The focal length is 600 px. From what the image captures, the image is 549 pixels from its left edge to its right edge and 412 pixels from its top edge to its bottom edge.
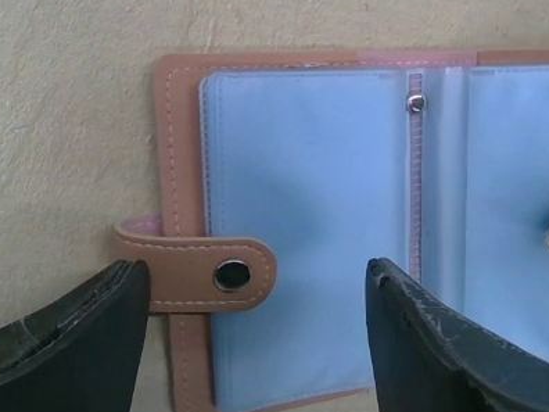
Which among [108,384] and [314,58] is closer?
[108,384]

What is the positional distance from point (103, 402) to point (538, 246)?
0.132 metres

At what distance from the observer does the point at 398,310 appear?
10.9cm

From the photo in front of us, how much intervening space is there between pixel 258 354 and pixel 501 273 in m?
0.077

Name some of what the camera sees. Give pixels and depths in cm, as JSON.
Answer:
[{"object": "card holder", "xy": [314, 210], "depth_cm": 16.7}]

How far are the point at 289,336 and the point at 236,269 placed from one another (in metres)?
0.027

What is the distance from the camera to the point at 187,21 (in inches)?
6.15

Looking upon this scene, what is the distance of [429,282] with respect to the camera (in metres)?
0.185

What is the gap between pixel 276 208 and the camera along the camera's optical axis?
16.3cm

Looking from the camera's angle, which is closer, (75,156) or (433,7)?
(75,156)

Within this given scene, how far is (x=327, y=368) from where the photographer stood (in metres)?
0.178

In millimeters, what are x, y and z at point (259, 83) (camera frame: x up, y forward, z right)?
(32, 157, -4)

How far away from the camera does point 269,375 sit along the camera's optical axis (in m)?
0.173

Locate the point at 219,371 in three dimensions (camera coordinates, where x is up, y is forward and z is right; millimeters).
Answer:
(-46, 170, -15)

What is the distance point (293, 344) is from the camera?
17.3 cm

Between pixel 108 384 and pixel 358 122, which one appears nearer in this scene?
pixel 108 384

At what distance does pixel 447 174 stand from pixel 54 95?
4.40 inches

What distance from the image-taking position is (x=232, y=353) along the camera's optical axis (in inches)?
6.64
